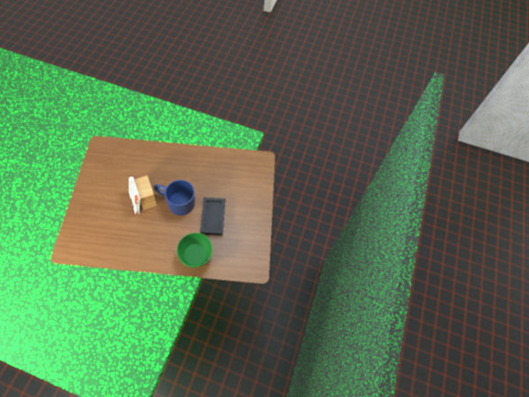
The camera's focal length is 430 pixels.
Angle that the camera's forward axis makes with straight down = 28 degrees
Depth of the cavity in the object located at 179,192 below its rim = 0.06 m
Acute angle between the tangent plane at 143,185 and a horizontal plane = 0 degrees
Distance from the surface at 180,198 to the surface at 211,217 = 0.10 m
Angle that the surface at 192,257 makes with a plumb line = 89 degrees
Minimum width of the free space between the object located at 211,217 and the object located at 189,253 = 0.02 m
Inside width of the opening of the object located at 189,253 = 0.09 m
